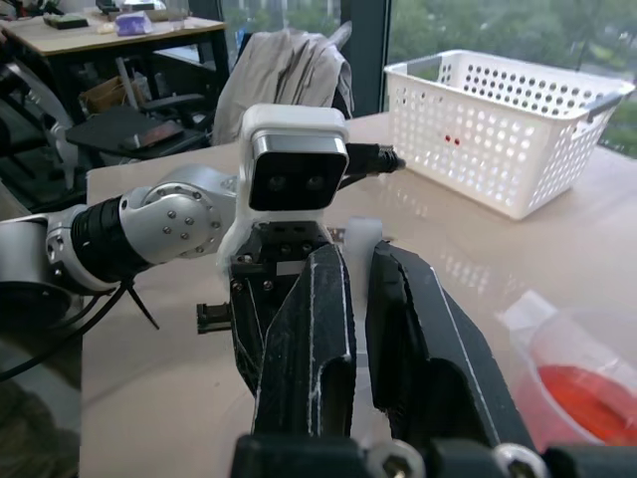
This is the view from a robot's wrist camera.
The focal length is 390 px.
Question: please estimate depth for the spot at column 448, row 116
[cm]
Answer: About 45.5 cm

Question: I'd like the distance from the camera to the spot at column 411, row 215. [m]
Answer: About 0.457 m

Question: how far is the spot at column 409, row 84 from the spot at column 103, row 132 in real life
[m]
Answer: About 0.878 m

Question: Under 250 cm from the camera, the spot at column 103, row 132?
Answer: Yes

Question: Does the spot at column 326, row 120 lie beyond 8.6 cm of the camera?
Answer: Yes

